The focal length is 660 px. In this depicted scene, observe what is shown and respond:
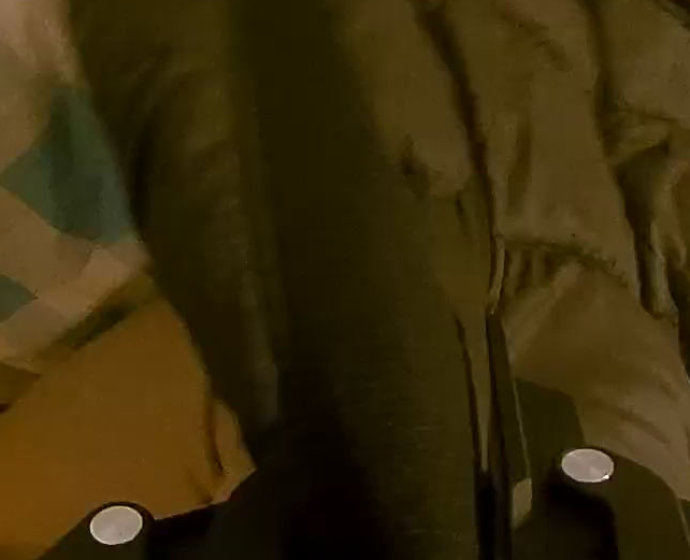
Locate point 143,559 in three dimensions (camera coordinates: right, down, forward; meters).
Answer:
(-0.027, 0.037, 0.080)

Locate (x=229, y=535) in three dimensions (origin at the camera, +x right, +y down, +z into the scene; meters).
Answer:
(-0.016, 0.034, 0.084)

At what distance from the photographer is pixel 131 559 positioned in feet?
0.259

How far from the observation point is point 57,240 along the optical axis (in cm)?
23.8

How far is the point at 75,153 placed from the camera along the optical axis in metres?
0.207

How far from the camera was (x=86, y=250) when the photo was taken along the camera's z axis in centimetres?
24.7

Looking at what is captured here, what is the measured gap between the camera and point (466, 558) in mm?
85

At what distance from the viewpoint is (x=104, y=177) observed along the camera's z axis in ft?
0.718

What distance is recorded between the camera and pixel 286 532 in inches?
3.39

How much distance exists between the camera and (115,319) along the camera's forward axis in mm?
287

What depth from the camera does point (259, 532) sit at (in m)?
0.085
